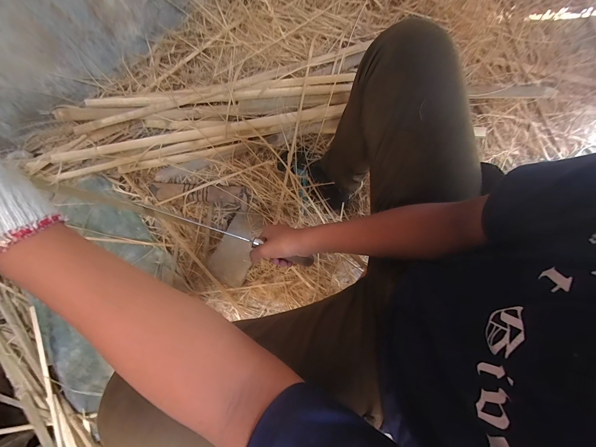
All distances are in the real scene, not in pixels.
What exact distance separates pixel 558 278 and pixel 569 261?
15mm

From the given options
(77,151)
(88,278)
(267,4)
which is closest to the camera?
(88,278)

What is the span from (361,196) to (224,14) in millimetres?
596

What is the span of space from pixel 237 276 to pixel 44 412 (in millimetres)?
496

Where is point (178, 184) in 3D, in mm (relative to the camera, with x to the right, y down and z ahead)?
(-348, -114, 733)

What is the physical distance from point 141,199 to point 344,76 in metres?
0.657

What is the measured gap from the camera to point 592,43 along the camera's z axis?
2.777 ft

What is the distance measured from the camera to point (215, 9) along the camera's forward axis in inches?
25.35

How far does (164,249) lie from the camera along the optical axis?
70.8cm

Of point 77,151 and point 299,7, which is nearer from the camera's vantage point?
point 299,7

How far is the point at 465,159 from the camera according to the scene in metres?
0.362

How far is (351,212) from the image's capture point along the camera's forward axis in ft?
2.405

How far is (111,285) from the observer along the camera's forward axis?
0.196 m

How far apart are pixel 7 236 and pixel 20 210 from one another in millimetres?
18

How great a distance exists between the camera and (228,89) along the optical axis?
66.4cm

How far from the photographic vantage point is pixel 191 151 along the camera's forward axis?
0.710 metres

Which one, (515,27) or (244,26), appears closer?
(244,26)

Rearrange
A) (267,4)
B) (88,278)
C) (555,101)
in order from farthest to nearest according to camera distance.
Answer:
(555,101)
(267,4)
(88,278)

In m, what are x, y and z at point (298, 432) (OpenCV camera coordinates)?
(0.000, 0.147, 0.177)

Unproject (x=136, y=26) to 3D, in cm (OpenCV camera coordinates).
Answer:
(-42.9, -52.3, 67.1)

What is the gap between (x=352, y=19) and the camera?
2.076ft

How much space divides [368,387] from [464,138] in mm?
357

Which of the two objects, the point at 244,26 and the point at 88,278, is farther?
the point at 244,26
